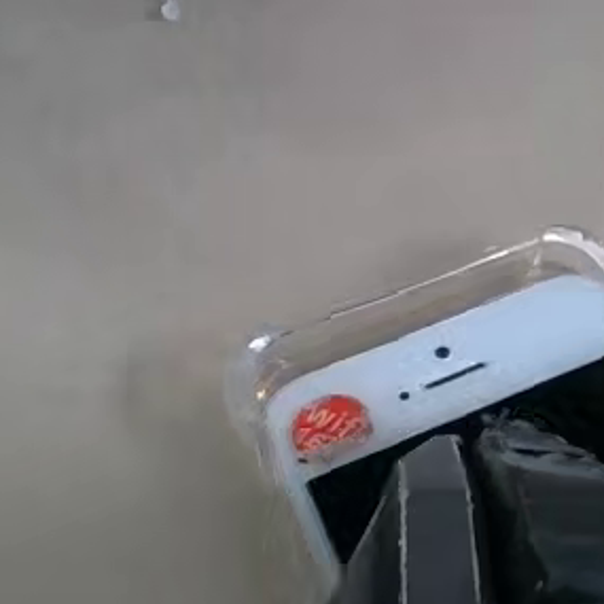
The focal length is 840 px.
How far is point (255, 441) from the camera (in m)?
0.118
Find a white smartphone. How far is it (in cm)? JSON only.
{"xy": [340, 424], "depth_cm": 11.0}
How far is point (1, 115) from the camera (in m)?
0.151
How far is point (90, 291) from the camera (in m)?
0.131
